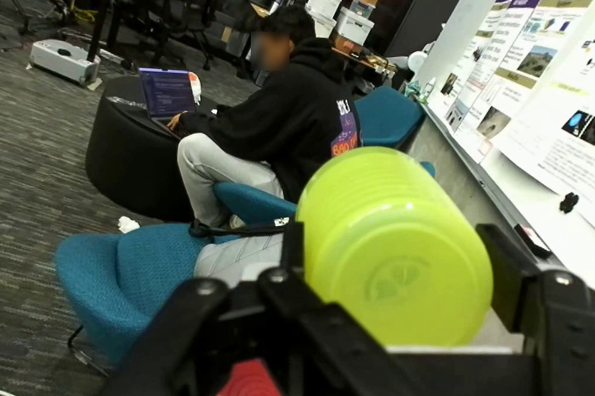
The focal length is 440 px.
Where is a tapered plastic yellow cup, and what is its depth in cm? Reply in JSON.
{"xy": [395, 253], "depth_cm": 14.1}
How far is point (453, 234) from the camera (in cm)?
14.2
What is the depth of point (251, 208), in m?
1.369
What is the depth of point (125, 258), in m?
1.047
